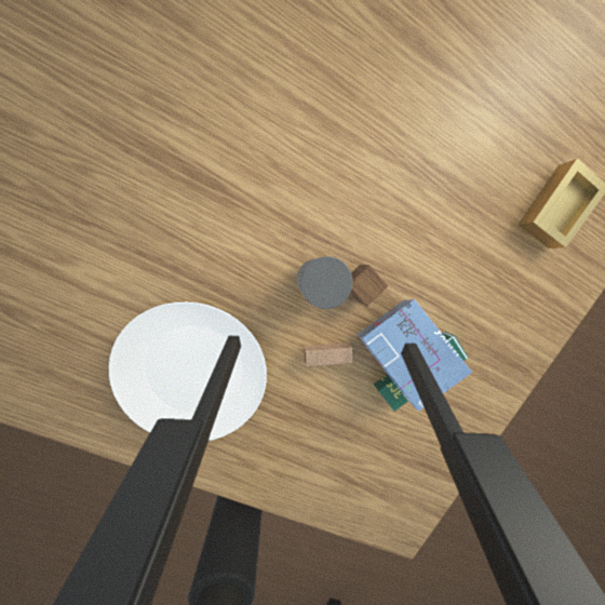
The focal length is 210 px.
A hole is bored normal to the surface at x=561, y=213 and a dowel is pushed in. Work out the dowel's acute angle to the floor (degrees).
90
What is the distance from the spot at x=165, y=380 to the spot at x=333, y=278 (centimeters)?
23
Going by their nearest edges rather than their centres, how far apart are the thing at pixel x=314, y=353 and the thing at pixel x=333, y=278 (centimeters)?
6
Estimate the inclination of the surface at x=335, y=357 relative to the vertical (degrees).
90
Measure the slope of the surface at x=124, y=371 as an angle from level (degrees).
24
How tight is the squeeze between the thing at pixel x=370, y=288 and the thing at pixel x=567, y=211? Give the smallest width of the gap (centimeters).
19
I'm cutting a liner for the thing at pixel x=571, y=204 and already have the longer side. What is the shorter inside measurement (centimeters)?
4
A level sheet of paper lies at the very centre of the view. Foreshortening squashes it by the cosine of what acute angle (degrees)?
11
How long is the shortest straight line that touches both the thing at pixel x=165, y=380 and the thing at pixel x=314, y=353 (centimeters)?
5
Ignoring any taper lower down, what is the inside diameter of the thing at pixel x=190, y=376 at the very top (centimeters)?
17
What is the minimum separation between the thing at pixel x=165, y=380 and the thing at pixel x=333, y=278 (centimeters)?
7
